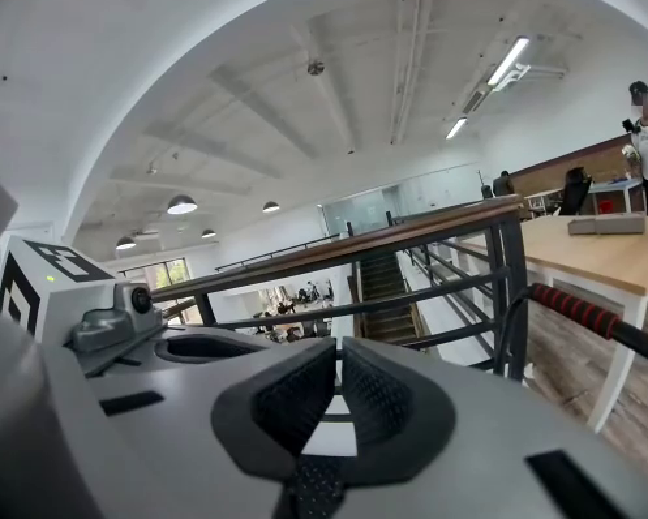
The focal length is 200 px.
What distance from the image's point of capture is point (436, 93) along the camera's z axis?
304.3cm

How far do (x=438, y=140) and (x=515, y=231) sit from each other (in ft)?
21.62

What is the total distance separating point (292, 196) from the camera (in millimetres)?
6803

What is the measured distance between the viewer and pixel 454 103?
3.44 metres

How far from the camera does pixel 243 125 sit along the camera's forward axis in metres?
3.57

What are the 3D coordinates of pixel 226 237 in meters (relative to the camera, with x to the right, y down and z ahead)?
(-4.011, -0.839, 7.634)

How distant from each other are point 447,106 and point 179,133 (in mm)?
6224

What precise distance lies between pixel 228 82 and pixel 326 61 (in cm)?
157.5

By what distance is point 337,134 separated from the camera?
4.91m

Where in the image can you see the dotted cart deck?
(307, 498)

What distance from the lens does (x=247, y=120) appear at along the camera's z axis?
3.43 m

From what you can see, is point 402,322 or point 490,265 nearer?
point 490,265

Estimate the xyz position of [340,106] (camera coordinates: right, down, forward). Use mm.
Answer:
(321, -3186, 3415)

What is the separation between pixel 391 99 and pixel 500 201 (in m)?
4.56

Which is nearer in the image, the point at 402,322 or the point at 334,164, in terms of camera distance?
the point at 402,322

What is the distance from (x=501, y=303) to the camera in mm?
620

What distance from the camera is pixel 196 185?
16.471 feet
